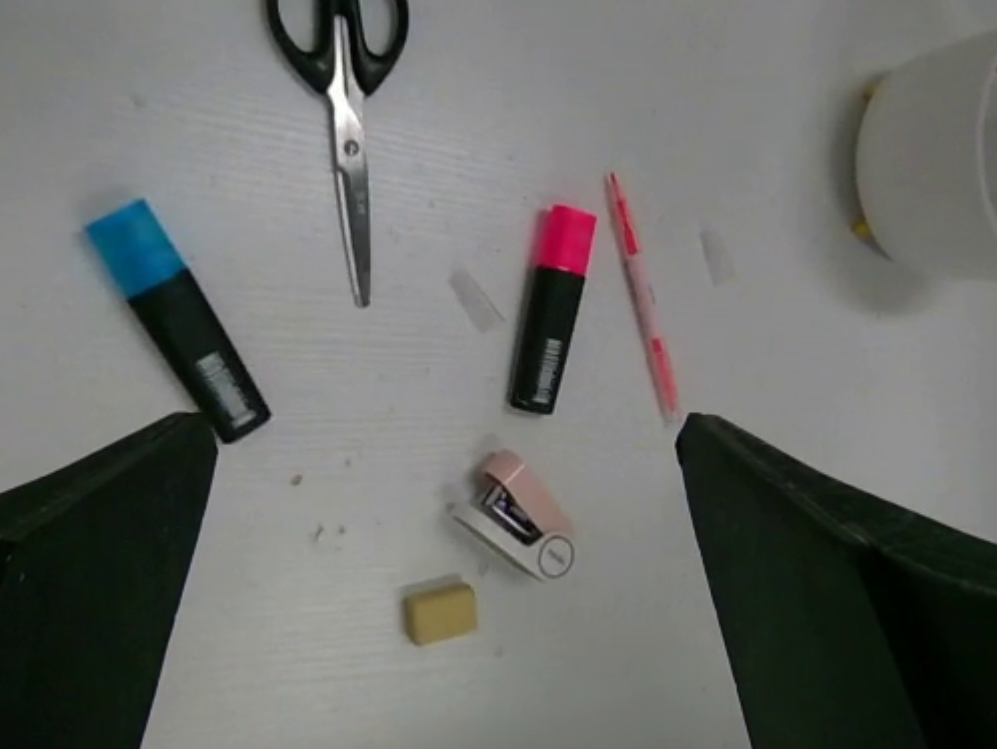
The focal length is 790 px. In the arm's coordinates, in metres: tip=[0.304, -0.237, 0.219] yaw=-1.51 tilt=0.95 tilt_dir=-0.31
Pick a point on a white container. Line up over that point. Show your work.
White container: pixel (983, 141)
Where the gripper would land: (248, 372)
Error right in the picture ~ 0.408 m
Error up in the picture ~ 0.121 m
Picture right, in the arm's axes = (cos(yaw), sin(yaw)) = (cos(-1.51), sin(-1.51)) = (0.061, -0.998)
Picture up, in the arm's axes = (-sin(yaw), cos(yaw)) = (0.998, 0.061)
Move = error right * picture right + error up * picture up = 0.408 * (0.061, -0.998) + 0.121 * (0.998, 0.061) = (0.146, -0.400) m
New position = tip + move = (0.304, -0.237) + (0.146, -0.400) = (0.450, -0.637) m
Distance to move = sqrt(0.146**2 + (-0.400)**2) = 0.426 m
Lined up before the move (within 0.02 m)? 0.426 >= 0.02, so no
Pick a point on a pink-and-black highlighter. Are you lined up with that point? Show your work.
Pink-and-black highlighter: pixel (565, 241)
Where the gripper would land: (248, 372)
Error right in the picture ~ 0.155 m
Error up in the picture ~ 0.060 m
Picture right, in the arm's axes = (cos(yaw), sin(yaw)) = (cos(-1.51), sin(-1.51)) = (0.061, -0.998)
Picture up, in the arm's axes = (-sin(yaw), cos(yaw)) = (0.998, 0.061)
Move = error right * picture right + error up * picture up = 0.155 * (0.061, -0.998) + 0.060 * (0.998, 0.061) = (0.069, -0.151) m
New position = tip + move = (0.304, -0.237) + (0.069, -0.151) = (0.373, -0.388) m
Distance to move = sqrt(0.069**2 + (-0.151)**2) = 0.166 m
Lined up (within 0.02 m)? 0.166 >= 0.02, so no
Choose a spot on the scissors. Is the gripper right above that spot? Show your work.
Scissors: pixel (339, 67)
Where the gripper would land: (248, 372)
Error right in the picture ~ 0.042 m
Error up in the picture ~ 0.134 m
Picture right, in the arm's axes = (cos(yaw), sin(yaw)) = (cos(-1.51), sin(-1.51)) = (0.061, -0.998)
Picture up, in the arm's axes = (-sin(yaw), cos(yaw)) = (0.998, 0.061)
Move = error right * picture right + error up * picture up = 0.042 * (0.061, -0.998) + 0.134 * (0.998, 0.061) = (0.136, -0.034) m
New position = tip + move = (0.304, -0.237) + (0.136, -0.034) = (0.440, -0.271) m
Distance to move = sqrt(0.136**2 + (-0.034)**2) = 0.140 m
Lined up (within 0.02 m)? 0.140 >= 0.02, so no
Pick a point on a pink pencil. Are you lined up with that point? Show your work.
Pink pencil: pixel (623, 223)
Where the gripper would land: (248, 372)
Error right in the picture ~ 0.200 m
Error up in the picture ~ 0.072 m
Picture right, in the arm's axes = (cos(yaw), sin(yaw)) = (cos(-1.51), sin(-1.51)) = (0.061, -0.998)
Picture up, in the arm's axes = (-sin(yaw), cos(yaw)) = (0.998, 0.061)
Move = error right * picture right + error up * picture up = 0.200 * (0.061, -0.998) + 0.072 * (0.998, 0.061) = (0.084, -0.195) m
New position = tip + move = (0.304, -0.237) + (0.084, -0.195) = (0.388, -0.432) m
Distance to move = sqrt(0.084**2 + (-0.195)**2) = 0.212 m
Lined up (within 0.02 m)? 0.212 >= 0.02, so no
